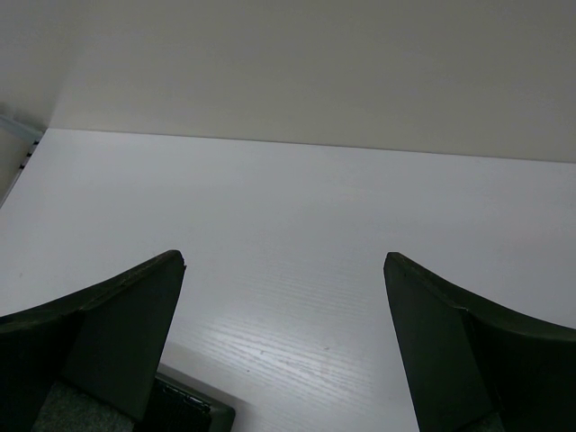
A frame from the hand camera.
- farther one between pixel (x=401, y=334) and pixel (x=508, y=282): pixel (x=508, y=282)
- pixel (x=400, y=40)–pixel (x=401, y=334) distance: 23.7 cm
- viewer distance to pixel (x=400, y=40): 27.4 cm
